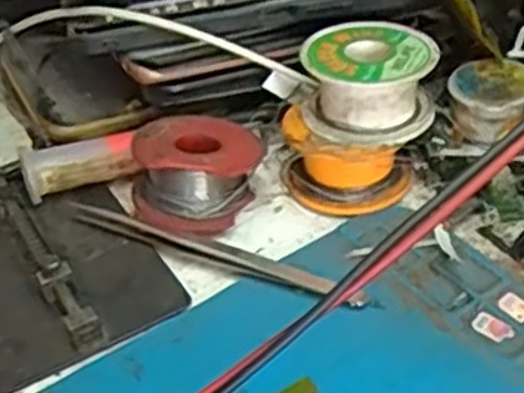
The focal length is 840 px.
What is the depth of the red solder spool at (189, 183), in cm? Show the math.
Opposite edges: (131, 153), (264, 153)
Actual span across the line of sight ≈ 5.5 cm
Apparent span = 264 − 131 = 133 px
Distance = focal length × actual span ÷ apparent span = 840 × 5.5 ÷ 133 = 34.7 cm
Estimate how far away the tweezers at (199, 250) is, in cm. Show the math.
Opposite edges: (68, 206), (367, 300)
Actual span across the line of sight ≈ 12.3 cm
Apparent span = √((367 − 68)² + (300 − 206)²) = 313 px
Distance = focal length × actual span ÷ apparent span = 840 × 12.3 ÷ 313 = 33.0 cm
